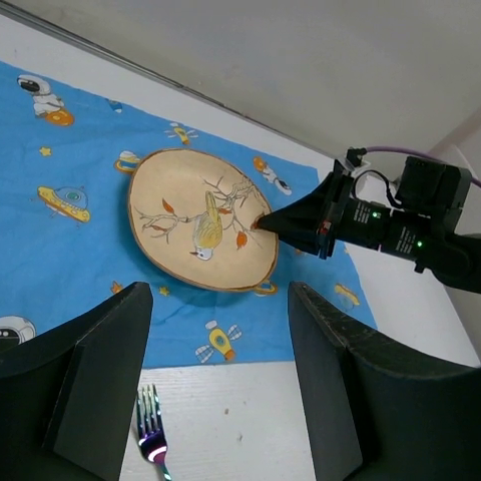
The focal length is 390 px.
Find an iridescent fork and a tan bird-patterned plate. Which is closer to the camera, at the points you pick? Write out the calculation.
Iridescent fork: pixel (152, 441), depth ≈ 32.1 cm
Tan bird-patterned plate: pixel (194, 207), depth ≈ 48.1 cm
Depths: 32.1 < 48.1
Closer: iridescent fork
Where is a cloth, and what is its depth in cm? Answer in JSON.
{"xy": [27, 243], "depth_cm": 35.0}
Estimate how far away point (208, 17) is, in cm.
58.6
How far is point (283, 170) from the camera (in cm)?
67.7
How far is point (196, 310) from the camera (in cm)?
41.7
